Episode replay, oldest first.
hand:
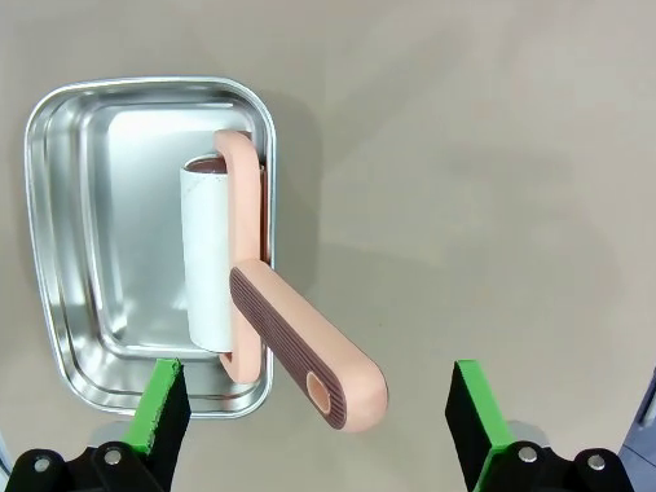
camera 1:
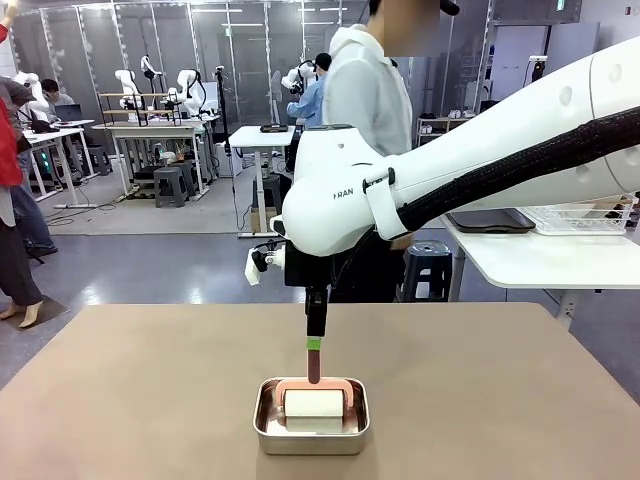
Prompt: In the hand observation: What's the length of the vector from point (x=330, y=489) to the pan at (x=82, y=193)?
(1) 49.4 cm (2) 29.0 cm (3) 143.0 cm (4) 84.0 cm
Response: (2)

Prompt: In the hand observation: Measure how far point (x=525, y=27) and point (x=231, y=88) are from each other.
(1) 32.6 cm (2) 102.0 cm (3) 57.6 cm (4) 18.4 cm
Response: (4)

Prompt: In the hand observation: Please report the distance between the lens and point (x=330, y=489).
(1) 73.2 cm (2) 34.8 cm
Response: (2)

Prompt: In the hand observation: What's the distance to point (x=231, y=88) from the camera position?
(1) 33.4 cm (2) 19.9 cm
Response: (2)

